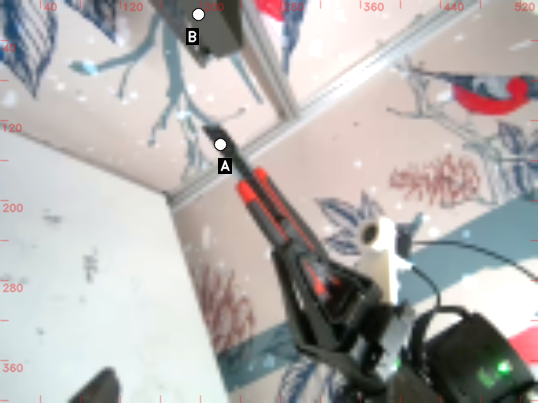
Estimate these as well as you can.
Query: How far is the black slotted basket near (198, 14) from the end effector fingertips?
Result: Around 34.2 cm, I'd say.
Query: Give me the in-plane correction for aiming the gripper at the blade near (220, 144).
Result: Translate 2.3 cm to the left and 2.7 cm up.
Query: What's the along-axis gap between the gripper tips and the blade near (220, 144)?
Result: 17.7 cm from the fingertips.
